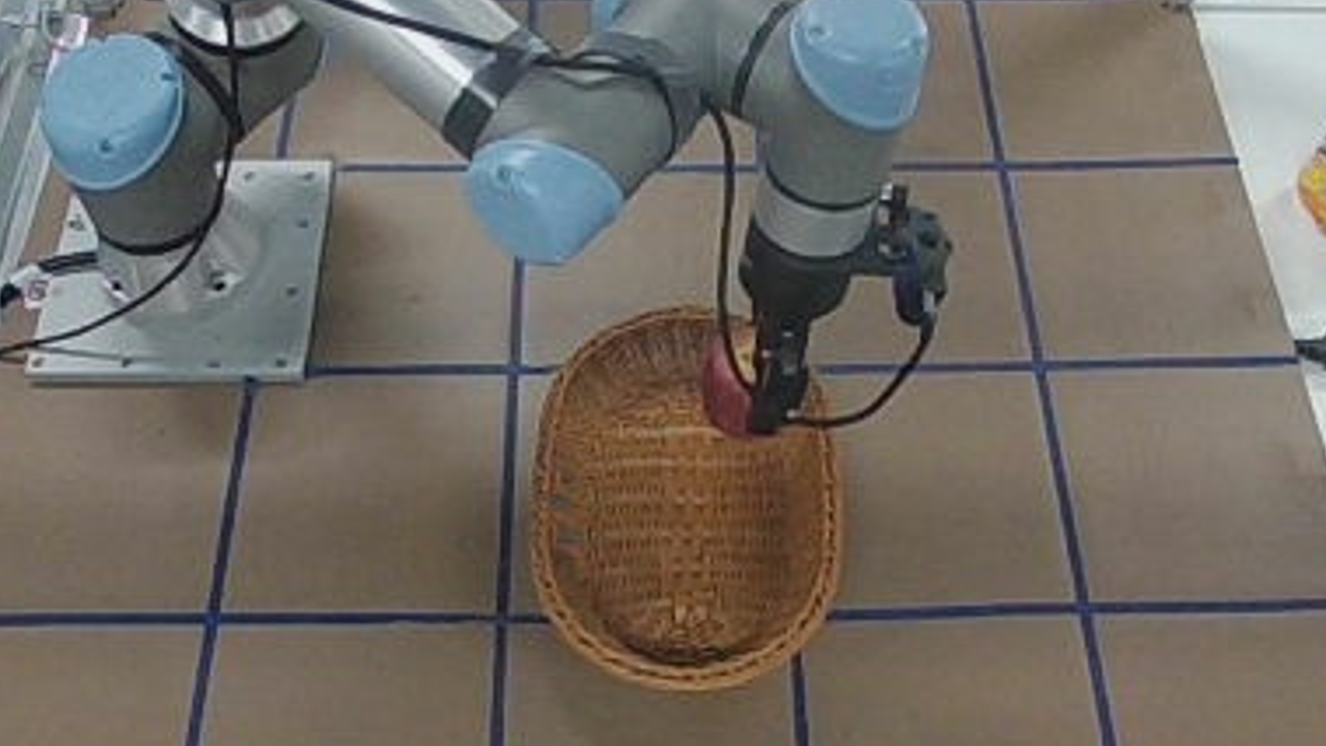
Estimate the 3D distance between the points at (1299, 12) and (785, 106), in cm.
111.0
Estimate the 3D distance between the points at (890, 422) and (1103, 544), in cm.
20.6
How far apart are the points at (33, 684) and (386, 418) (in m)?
0.36
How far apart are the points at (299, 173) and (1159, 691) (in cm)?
91.7
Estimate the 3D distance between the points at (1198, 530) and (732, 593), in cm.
40.1
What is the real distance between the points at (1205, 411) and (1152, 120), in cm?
34.2
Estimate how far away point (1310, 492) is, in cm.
111.1
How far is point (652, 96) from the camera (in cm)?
70.9
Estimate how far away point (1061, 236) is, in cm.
124.9
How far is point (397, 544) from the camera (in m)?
1.09
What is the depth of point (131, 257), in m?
1.15
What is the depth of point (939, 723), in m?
1.01
